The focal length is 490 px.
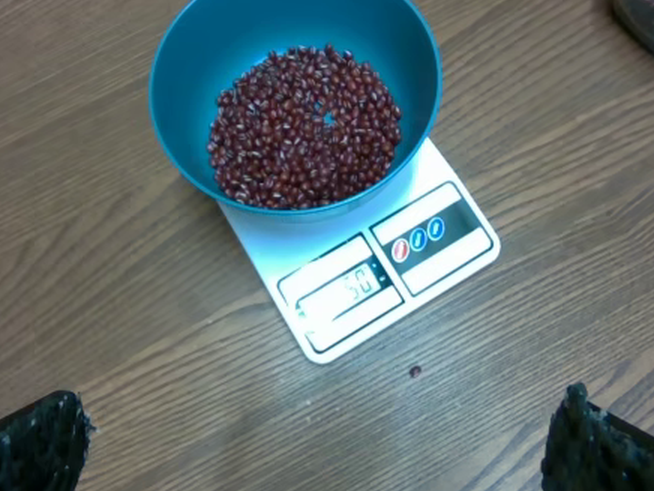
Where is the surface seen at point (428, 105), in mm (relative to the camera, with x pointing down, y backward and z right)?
(-80, -279, 58)

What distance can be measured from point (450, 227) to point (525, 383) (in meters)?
0.113

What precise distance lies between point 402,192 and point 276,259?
0.320 ft

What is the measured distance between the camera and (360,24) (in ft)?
1.063

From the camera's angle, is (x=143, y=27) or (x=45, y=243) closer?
(x=45, y=243)

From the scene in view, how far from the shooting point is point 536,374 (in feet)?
1.048

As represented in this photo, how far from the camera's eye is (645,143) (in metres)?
0.363

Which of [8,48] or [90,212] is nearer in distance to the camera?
[90,212]

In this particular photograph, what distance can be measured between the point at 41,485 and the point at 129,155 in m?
0.340

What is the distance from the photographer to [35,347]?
1.121 feet

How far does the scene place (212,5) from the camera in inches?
11.86

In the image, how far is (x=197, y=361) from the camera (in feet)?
1.093

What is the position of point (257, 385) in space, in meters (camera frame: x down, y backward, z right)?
(0.094, -0.327, -0.047)

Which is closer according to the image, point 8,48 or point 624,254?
point 624,254

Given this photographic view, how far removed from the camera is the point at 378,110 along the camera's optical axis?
12.78 inches

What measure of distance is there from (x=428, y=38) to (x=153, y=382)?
0.280 metres

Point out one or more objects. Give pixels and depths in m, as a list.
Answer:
- blue bowl (176, 80): 0.298 m
- beans (303, 126): 0.322 m
- white scale (452, 254): 0.329 m
- display (345, 289): 0.324 m

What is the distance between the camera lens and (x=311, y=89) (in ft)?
1.093
